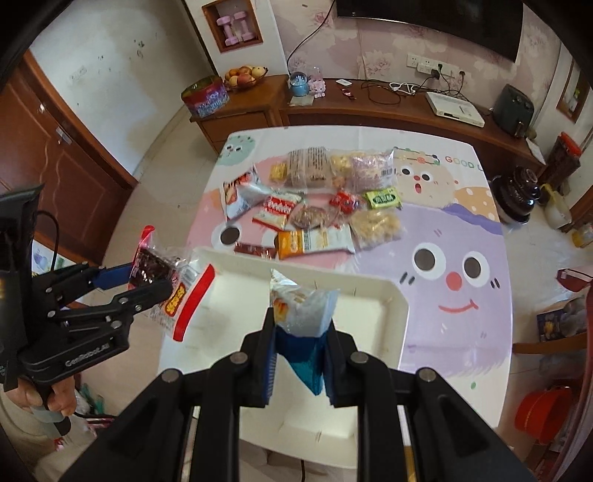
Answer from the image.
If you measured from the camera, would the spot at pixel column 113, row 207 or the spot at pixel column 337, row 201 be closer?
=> the spot at pixel column 337, row 201
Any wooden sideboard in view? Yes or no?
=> yes
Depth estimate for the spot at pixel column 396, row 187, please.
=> 40.1 centimeters
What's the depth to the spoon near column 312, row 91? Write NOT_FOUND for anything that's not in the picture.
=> NOT_FOUND
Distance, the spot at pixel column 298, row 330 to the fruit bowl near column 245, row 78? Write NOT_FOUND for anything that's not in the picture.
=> 132.1 centimeters
